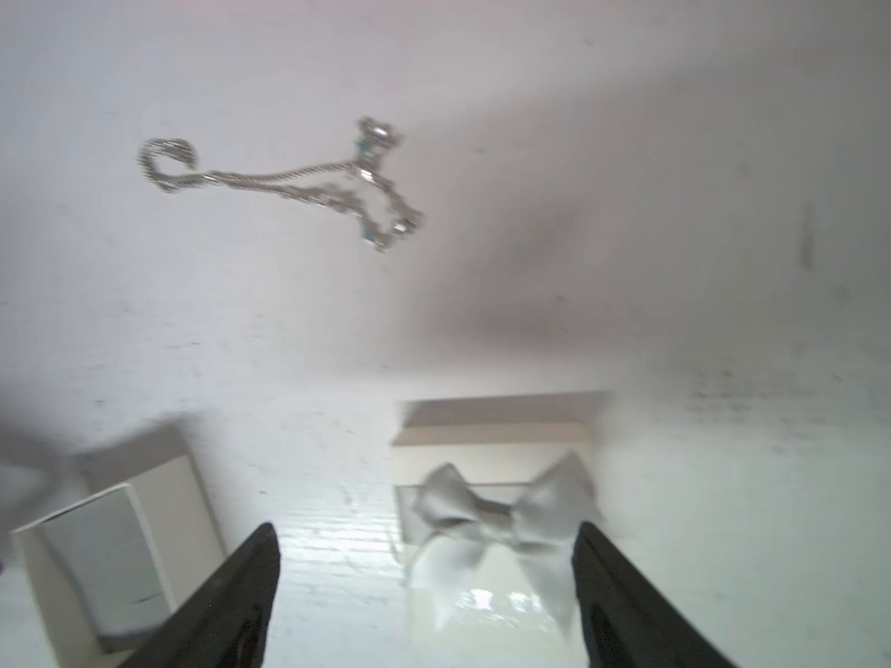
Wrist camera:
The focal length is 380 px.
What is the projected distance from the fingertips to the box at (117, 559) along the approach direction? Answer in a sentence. Depth-wise, along the approach, the box at (117, 559) lies in front of the fingers by 4.9 cm.
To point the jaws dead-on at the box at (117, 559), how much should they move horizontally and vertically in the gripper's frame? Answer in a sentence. The in-plane displacement from the gripper axis to the box at (117, 559) amounts to 14.5 cm left and 8.1 cm down.
